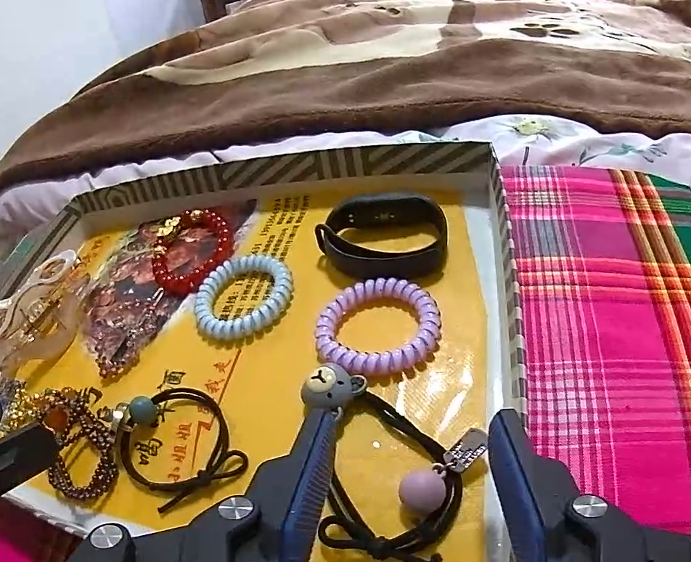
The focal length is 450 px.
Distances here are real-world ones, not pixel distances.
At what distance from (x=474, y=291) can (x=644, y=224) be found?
4.61 inches

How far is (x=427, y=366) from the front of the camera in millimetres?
177

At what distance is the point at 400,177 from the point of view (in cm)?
26.2

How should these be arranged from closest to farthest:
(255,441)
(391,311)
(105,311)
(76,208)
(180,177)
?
1. (255,441)
2. (391,311)
3. (105,311)
4. (180,177)
5. (76,208)

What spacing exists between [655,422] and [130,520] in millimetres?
214

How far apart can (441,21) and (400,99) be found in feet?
1.605

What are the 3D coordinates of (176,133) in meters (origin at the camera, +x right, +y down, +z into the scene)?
(-0.226, -0.194, 0.537)

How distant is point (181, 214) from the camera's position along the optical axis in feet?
1.033

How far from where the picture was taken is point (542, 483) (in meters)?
0.077

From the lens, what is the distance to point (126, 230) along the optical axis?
320mm

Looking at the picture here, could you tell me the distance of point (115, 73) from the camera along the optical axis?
76.5 cm

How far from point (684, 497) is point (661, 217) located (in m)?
0.171

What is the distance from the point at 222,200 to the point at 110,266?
0.306 feet

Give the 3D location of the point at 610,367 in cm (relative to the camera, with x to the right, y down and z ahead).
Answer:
(10.8, 3.5, 15.7)

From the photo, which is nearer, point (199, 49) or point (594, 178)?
point (594, 178)

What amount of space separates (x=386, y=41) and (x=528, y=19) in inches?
14.22

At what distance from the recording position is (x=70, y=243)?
0.317 metres

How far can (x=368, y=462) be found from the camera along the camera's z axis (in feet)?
0.498

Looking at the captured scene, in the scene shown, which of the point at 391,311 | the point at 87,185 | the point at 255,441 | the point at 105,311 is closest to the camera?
the point at 255,441

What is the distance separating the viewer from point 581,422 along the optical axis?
0.474 feet

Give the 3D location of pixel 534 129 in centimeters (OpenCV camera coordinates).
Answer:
(18.0, -15.2, 39.3)

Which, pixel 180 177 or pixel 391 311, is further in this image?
pixel 180 177
